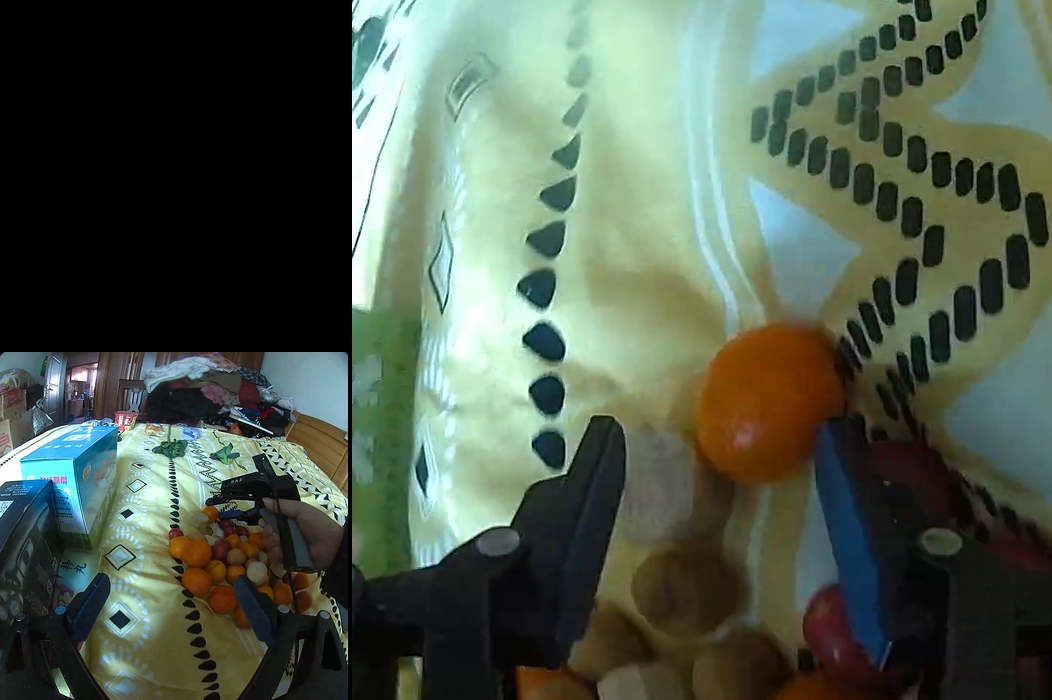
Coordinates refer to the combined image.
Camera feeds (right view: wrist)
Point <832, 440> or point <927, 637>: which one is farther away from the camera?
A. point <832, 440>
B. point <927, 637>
A
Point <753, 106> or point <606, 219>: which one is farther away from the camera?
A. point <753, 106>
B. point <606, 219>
B
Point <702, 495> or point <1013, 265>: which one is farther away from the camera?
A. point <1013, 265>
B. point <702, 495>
B
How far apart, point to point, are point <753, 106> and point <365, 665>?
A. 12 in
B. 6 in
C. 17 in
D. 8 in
B
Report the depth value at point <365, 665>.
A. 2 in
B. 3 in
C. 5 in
A
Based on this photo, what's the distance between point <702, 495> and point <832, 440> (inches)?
2 in.
